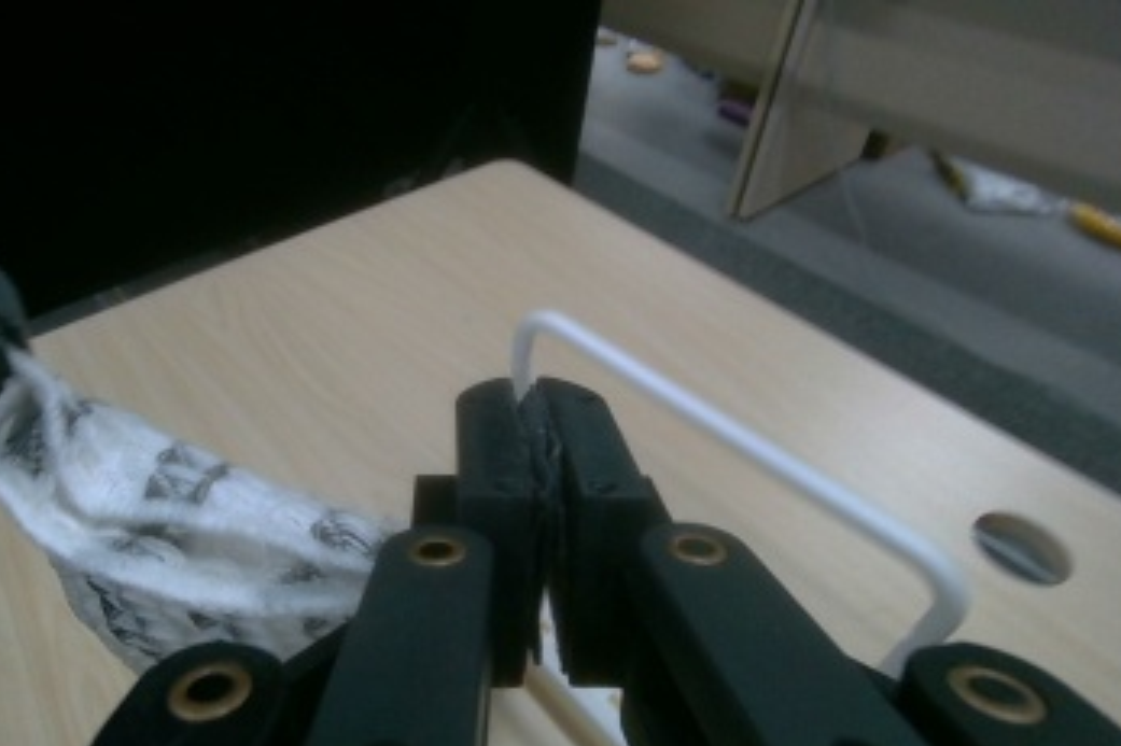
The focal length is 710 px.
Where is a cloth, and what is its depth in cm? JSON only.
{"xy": [198, 553], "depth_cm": 11.3}
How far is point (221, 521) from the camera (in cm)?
11.3
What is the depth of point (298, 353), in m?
0.517
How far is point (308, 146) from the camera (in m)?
1.409
